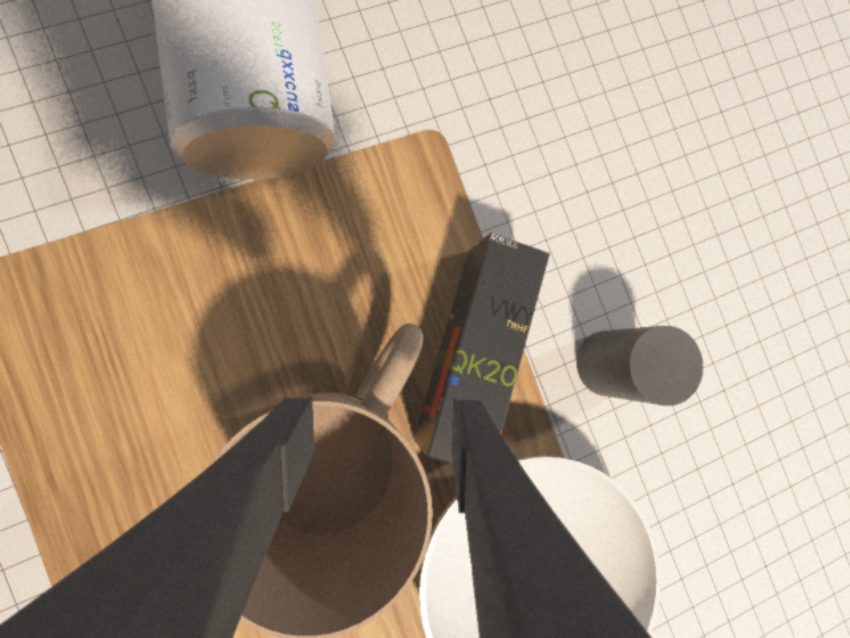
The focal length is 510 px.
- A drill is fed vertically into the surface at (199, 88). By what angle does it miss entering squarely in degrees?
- 25°.
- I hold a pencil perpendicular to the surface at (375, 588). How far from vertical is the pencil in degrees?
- 90°.
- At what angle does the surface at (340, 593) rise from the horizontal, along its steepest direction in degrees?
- 89°.
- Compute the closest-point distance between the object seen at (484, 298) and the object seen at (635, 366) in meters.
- 0.043 m.
